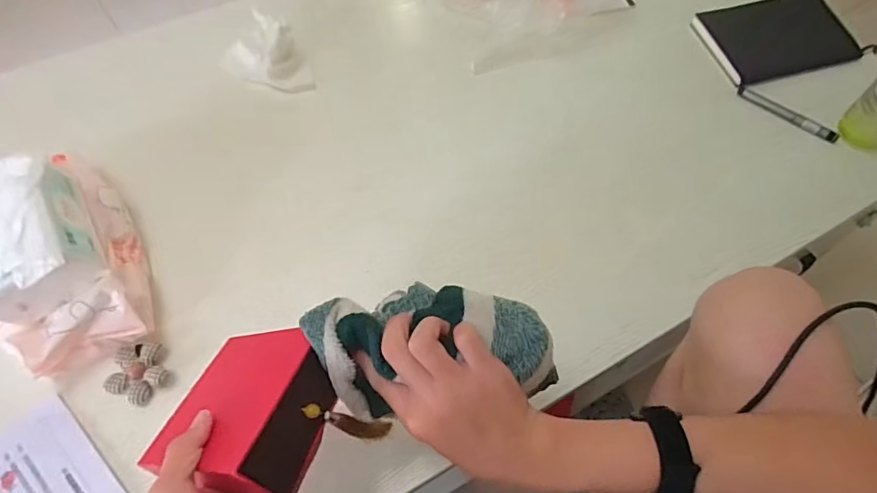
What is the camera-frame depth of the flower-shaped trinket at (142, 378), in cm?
50.3
